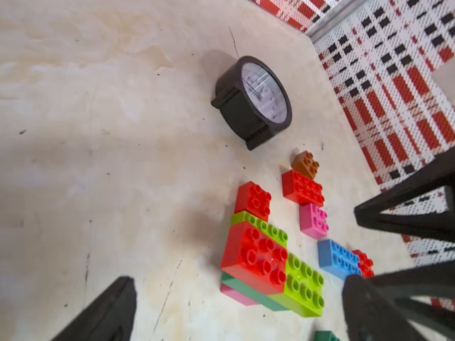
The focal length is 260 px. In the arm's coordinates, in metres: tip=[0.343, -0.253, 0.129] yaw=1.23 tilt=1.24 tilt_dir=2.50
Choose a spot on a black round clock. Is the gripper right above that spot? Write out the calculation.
Black round clock: at (247, 108)
Where the gripper would land: (115, 318)
Offset right in the picture ~ 0.081 m
Offset up in the picture ~ 0.195 m
Picture right, in the arm's axes = (cos(yaw), sin(yaw)) = (cos(1.23), sin(1.23)) = (0.334, 0.942)
Picture up, in the arm's axes = (-sin(yaw), cos(yaw)) = (-0.942, 0.334)
Move = offset right * picture right + offset up * picture up = 0.081 * (0.334, 0.942) + 0.195 * (-0.942, 0.334) = (-0.157, 0.141) m
Target = tip + move = (0.343, -0.253) + (-0.157, 0.141) = (0.186, -0.112) m
Distance to move = sqrt((-0.157)**2 + 0.141**2) = 0.211 m
Lined up (within 0.02 m)? 0.211 >= 0.02, so no
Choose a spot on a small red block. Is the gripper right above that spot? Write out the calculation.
Small red block: at (252, 198)
Where the gripper would land: (115, 318)
Offset right in the picture ~ 0.104 m
Offset up in the picture ~ 0.104 m
Picture right, in the arm's axes = (cos(yaw), sin(yaw)) = (cos(1.23), sin(1.23)) = (0.334, 0.942)
Picture up, in the arm's axes = (-sin(yaw), cos(yaw)) = (-0.942, 0.334)
Move = offset right * picture right + offset up * picture up = 0.104 * (0.334, 0.942) + 0.104 * (-0.942, 0.334) = (-0.063, 0.133) m
Target = tip + move = (0.343, -0.253) + (-0.063, 0.133) = (0.280, -0.120) m
Distance to move = sqrt((-0.063)**2 + 0.133**2) = 0.147 m
Lined up (within 0.02 m)? 0.147 >= 0.02, so no
